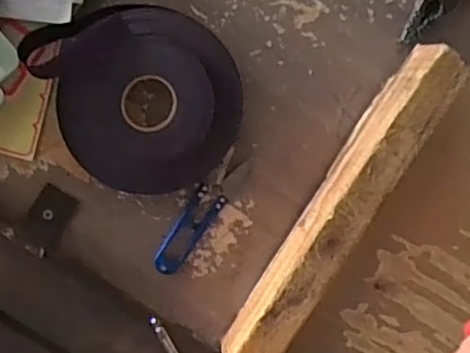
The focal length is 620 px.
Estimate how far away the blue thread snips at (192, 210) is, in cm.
49.5
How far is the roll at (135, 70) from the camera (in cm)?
47.5
